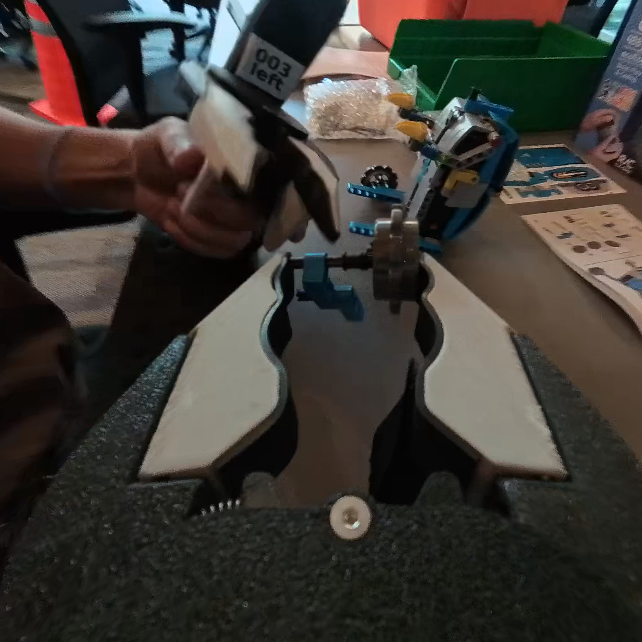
is the camera less than 10 cm away from the brown table seen at (527, 303)
A) No B) Yes
A

Let me know the depth of the point at (260, 175).
A) 23.0 cm B) 59.1 cm C) 36.9 cm
A

Tell me the distance from the camera to the point at (603, 411).
A) 22.9 cm B) 13.0 cm
A

quick q: the point at (278, 11) under 10 cm from the cam?
A) No B) Yes
A

Need to know the nearer one: the point at (524, 449) or the point at (596, 94).
A) the point at (596, 94) B) the point at (524, 449)
B

Estimate how far the brown table seen at (527, 303) lies from the point at (345, 143) in the physical scene.
A) 32.4 cm B) 61.2 cm
A

